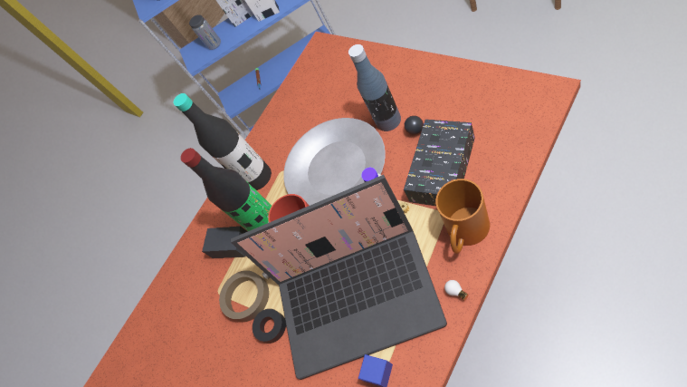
Depth-wise, the ball at (414, 125) exceeds the cube at (376, 371) by 22 cm.
Point (310, 169) is farther from the camera than the box at (438, 159) by 17 cm.
From the lens, point (310, 274) is about 104 cm away.
